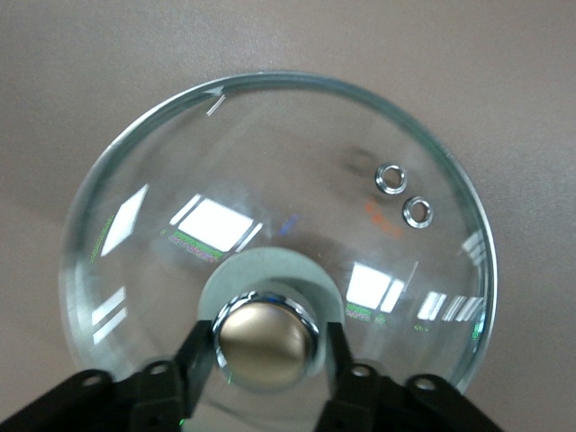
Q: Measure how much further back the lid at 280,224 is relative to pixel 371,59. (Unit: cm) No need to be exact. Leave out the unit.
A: 3
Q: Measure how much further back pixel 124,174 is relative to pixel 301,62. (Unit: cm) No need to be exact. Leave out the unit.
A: 3
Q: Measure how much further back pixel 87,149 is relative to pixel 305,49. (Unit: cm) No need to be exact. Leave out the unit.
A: 3
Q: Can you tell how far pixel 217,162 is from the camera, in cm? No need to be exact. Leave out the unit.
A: 20
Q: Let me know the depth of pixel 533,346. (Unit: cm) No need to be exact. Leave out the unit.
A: 20
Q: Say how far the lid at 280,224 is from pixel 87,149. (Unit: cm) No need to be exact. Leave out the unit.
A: 13
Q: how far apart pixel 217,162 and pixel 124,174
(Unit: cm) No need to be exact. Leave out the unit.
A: 6
